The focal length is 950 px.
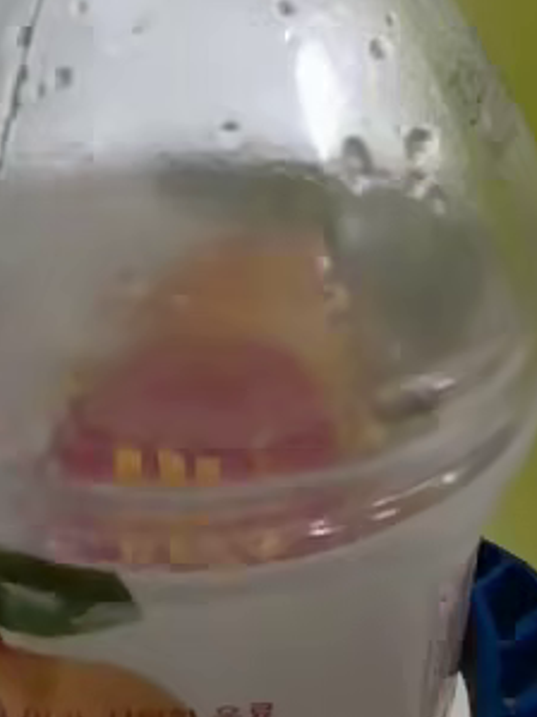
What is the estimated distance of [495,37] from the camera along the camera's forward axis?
0.145 metres

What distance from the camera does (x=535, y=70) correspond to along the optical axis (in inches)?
5.50

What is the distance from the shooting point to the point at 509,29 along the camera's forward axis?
141 mm

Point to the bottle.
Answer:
(185,329)

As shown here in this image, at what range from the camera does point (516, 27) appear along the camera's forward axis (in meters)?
0.140
